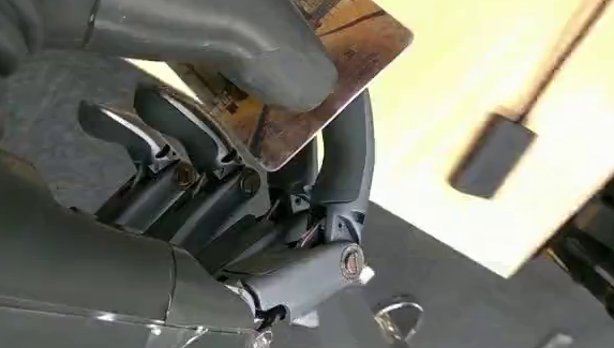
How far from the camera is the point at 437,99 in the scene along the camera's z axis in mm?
327

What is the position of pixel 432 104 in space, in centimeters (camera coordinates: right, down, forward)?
(9.0, -5.0, 32.8)

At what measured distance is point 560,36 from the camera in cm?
34.2

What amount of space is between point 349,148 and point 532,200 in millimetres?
408

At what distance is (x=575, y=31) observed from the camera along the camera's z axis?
346mm

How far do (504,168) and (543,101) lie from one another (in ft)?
0.215

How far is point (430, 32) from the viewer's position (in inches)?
11.37

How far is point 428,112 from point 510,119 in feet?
0.288

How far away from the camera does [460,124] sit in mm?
354

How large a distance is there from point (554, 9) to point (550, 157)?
0.546ft

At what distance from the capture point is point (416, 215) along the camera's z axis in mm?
404

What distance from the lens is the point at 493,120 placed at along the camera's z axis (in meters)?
0.366

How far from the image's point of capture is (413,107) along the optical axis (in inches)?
12.67

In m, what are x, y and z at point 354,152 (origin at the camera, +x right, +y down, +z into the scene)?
(0.014, -0.006, 0.133)

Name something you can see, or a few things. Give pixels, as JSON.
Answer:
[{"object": "card", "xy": [364, 41]}]
